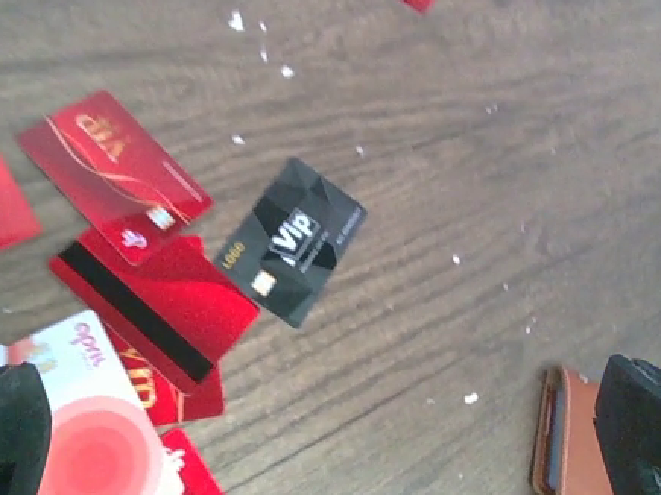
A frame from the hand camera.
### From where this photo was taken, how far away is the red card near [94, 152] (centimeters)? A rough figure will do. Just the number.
29

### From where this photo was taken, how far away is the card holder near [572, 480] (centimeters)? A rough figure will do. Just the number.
29

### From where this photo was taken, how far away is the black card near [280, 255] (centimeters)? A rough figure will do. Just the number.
31

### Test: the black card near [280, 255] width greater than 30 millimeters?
yes

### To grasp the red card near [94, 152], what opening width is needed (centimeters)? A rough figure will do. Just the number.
5

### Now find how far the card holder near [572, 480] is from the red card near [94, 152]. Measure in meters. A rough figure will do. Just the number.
0.29

